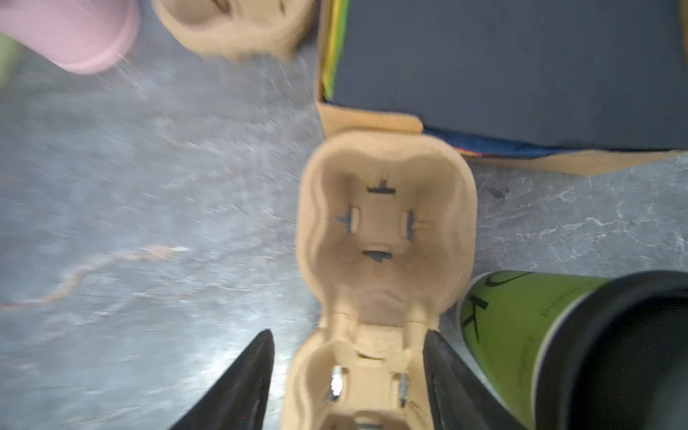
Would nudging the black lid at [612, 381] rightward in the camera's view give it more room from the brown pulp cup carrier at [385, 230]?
Yes
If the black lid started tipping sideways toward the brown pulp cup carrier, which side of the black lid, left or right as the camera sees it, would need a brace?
Left
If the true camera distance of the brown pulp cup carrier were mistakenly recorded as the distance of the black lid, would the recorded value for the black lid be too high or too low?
Too high
